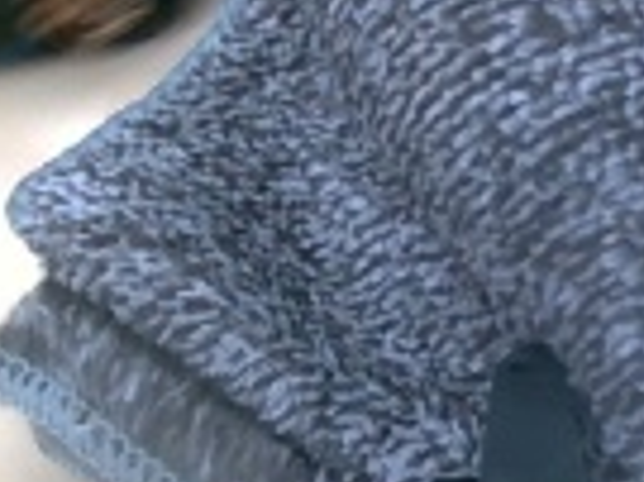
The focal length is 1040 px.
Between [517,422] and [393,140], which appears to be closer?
[517,422]

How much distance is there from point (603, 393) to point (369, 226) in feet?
0.153

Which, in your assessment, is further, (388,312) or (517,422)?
(388,312)

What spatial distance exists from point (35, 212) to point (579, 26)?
73 millimetres

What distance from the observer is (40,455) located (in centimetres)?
16.2

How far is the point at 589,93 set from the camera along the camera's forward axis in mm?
96

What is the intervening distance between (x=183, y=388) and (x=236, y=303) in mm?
11

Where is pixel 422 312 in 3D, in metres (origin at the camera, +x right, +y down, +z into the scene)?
(0.011, 0.008, 0.114)

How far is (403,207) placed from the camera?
12.4cm

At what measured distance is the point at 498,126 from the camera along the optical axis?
0.100m

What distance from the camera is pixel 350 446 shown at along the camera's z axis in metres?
0.103

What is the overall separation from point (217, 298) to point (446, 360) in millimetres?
28

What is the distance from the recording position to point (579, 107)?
96mm

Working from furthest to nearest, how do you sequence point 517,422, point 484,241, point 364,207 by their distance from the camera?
point 364,207
point 484,241
point 517,422

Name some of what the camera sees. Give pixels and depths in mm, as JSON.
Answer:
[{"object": "cloth", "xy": [560, 97], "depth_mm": 97}]

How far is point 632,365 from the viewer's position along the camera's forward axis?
0.276ft

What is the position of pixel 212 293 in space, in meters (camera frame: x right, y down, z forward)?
(-0.012, 0.006, 0.122)

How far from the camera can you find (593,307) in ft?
0.292
